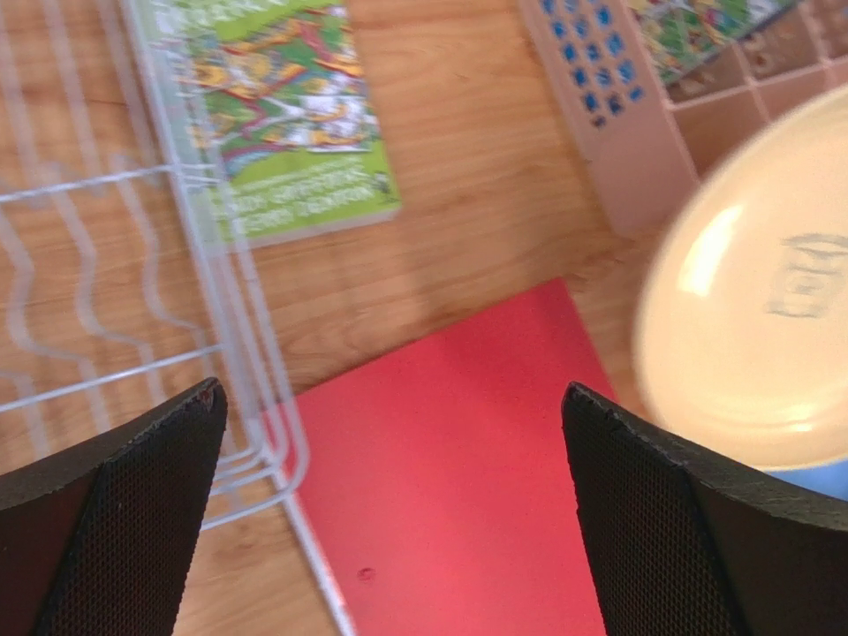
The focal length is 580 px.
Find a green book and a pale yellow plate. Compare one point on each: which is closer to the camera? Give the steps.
Green book: at (264, 60), depth ≈ 36.1 cm
Pale yellow plate: at (801, 279), depth ≈ 27.5 cm
Depths: 27.5 < 36.1
Closer: pale yellow plate
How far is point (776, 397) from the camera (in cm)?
29.8
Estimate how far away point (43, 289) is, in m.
0.327
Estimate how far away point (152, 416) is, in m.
0.114
